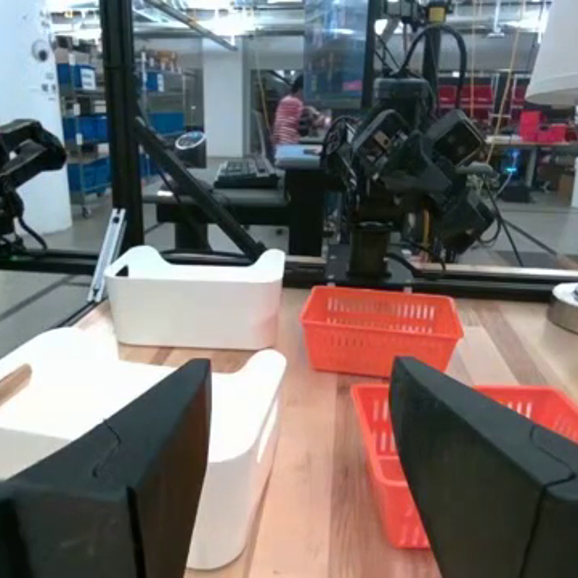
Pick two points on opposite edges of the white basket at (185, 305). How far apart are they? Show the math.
Actual span ≈ 17.1 cm
Opposite edges: (109, 295), (279, 300)
Apparent span = sqrt((279 - 109)^2 + (300 - 295)^2) = 170 px
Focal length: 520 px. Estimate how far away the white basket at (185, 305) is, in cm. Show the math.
Depth = focal length * actual span / apparent span = 520 * 17.1 / 170 = 52.3 cm
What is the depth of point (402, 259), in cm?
72.3
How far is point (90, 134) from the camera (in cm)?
412.0
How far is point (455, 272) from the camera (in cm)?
81.0
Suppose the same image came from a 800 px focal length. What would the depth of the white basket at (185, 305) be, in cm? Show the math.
Depth = focal length * actual span / apparent span = 800 * 17.1 / 170 = 80.5 cm
